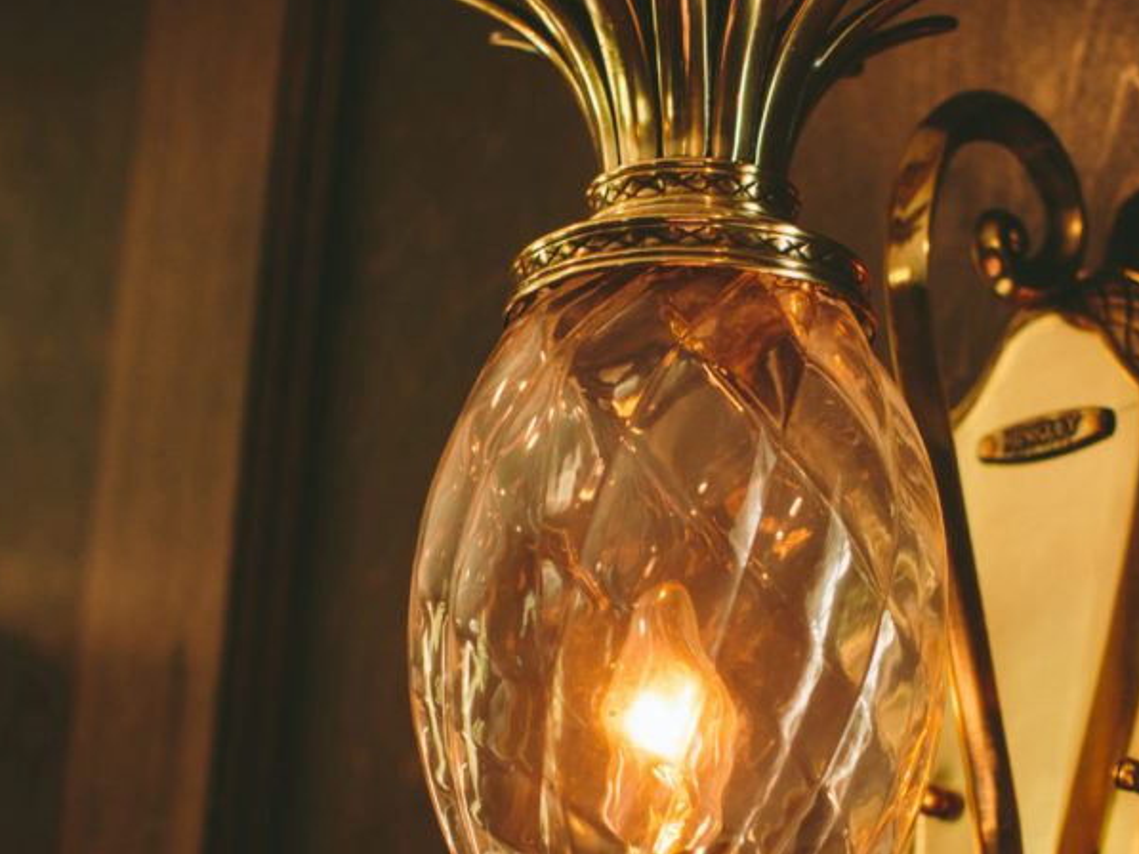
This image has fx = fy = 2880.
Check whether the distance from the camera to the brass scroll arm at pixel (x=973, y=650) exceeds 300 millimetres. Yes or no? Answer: yes
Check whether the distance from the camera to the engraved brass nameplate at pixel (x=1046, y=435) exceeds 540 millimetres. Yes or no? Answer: yes
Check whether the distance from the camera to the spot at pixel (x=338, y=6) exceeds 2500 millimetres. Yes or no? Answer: no
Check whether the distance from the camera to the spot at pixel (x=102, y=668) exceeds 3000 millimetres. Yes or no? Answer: no
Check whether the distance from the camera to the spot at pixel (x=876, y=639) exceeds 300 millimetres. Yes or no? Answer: yes
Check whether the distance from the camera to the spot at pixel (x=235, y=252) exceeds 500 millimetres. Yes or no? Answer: yes
